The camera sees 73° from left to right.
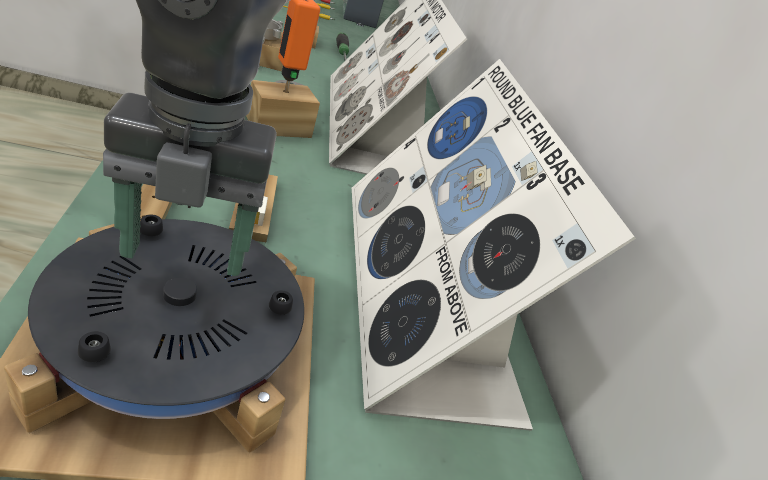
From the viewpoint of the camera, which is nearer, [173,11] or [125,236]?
[173,11]

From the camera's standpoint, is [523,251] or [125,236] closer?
[125,236]

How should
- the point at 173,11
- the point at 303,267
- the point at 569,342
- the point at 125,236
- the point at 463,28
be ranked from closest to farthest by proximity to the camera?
the point at 173,11, the point at 125,236, the point at 569,342, the point at 303,267, the point at 463,28

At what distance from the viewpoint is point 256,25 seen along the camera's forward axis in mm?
325

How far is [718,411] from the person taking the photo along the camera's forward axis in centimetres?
41.4

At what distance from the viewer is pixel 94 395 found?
39.3cm

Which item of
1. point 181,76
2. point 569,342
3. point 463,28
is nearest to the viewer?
point 181,76

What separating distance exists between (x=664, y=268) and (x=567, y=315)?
0.15 metres

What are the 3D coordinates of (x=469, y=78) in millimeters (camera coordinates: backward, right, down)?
(-1132, 185, -350)

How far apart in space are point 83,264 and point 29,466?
16.6cm

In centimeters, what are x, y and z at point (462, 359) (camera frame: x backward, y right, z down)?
(-62.0, 9.3, 14.2)

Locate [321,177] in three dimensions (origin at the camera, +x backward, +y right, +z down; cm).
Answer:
(-86.6, -10.4, -10.4)

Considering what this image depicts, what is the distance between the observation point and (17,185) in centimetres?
183.0

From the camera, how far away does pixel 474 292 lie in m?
0.51

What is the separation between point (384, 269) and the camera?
0.65 metres

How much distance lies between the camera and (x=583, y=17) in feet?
2.38

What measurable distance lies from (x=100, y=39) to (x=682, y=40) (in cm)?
235.0

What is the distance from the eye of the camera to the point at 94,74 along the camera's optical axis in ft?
7.55

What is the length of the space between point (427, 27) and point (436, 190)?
420 millimetres

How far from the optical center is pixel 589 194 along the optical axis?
18.65 inches

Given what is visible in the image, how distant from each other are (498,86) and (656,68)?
0.20m

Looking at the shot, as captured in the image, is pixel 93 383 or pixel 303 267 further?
pixel 303 267

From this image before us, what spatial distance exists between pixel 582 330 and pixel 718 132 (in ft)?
0.82
